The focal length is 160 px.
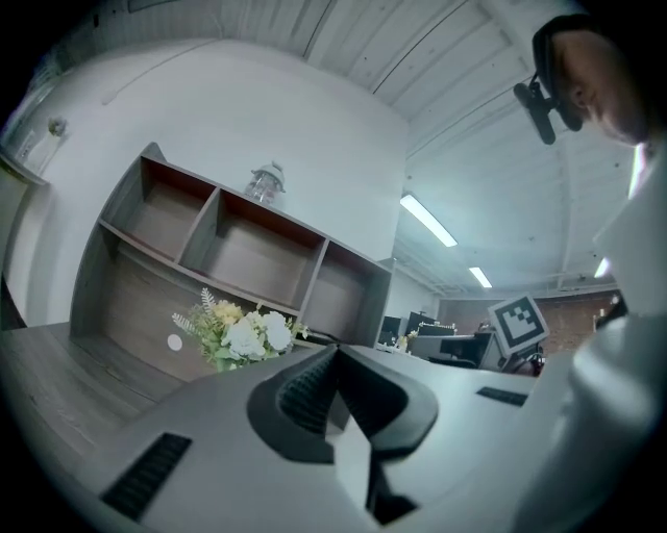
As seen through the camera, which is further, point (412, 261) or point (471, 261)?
point (412, 261)

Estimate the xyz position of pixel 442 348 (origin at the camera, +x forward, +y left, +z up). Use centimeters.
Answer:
(17.5, -14.8, -11.0)

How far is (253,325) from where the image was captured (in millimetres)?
256

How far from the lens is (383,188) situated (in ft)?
2.440

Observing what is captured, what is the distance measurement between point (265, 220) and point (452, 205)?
8.232 feet

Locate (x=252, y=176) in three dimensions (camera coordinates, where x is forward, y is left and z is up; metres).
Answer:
(0.468, 0.281, 0.318)

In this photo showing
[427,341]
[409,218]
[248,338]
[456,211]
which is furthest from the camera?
[409,218]

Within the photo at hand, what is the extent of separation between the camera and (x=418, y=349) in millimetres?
199

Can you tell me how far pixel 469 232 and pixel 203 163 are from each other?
3.287 meters

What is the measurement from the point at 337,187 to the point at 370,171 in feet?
0.865

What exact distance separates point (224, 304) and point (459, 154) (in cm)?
222.7

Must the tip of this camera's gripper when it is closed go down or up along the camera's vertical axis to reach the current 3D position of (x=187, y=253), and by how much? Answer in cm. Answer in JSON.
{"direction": "up", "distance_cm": 8.5}

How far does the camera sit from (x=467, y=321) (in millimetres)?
3847

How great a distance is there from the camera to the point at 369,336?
47.4 cm

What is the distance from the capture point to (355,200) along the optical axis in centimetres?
65.0

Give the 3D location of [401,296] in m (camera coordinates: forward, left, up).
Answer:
(4.308, -1.976, -0.835)

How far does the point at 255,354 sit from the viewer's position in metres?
0.235

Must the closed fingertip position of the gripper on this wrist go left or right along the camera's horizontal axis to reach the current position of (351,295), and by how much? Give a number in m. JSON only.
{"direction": "right", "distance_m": 0.060}

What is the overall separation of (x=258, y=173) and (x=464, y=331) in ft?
19.193

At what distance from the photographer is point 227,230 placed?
0.421m

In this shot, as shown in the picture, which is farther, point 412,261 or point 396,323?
point 412,261

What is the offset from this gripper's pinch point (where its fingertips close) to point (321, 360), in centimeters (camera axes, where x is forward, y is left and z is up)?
(-2.3, 1.5, -0.3)

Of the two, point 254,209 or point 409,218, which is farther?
point 409,218

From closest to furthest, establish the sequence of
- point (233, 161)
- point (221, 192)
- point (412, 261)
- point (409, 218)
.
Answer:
point (221, 192) → point (233, 161) → point (409, 218) → point (412, 261)

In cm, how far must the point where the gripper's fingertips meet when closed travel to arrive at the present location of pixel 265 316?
22.3

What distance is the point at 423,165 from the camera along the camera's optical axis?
151.7 centimetres

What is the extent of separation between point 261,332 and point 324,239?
0.274 m
